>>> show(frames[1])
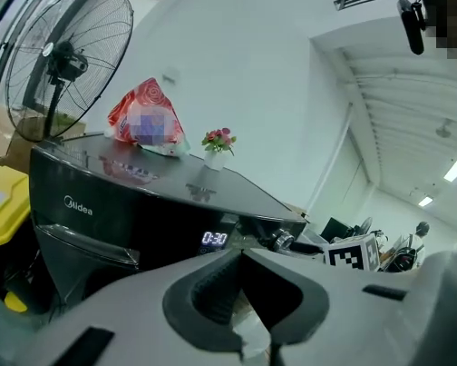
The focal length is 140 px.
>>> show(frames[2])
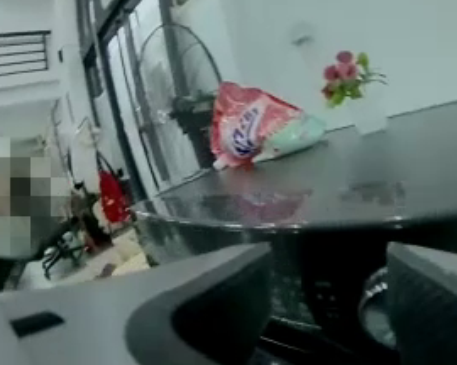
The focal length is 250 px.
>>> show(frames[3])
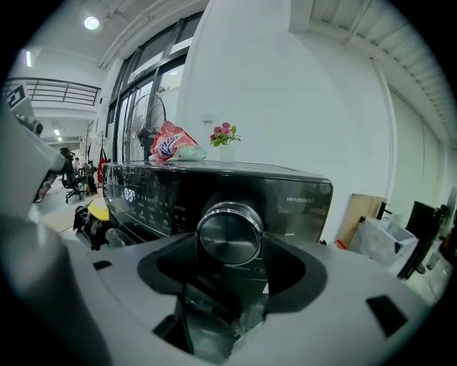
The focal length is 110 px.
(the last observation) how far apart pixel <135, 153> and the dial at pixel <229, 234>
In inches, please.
89.4
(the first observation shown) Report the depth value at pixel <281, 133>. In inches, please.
43.7
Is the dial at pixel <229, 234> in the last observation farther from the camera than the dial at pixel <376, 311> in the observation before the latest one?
no
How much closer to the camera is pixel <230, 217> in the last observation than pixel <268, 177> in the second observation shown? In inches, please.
11.0
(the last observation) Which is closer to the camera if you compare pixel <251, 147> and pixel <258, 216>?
pixel <258, 216>
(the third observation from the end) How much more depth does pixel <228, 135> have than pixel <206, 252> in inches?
10.8
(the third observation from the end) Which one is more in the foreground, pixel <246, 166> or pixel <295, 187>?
pixel <246, 166>
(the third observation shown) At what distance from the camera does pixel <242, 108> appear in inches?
30.5
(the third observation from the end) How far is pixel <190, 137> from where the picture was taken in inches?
33.9
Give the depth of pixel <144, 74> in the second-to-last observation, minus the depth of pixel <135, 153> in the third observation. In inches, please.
35.8
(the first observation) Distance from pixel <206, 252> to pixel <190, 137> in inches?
31.6
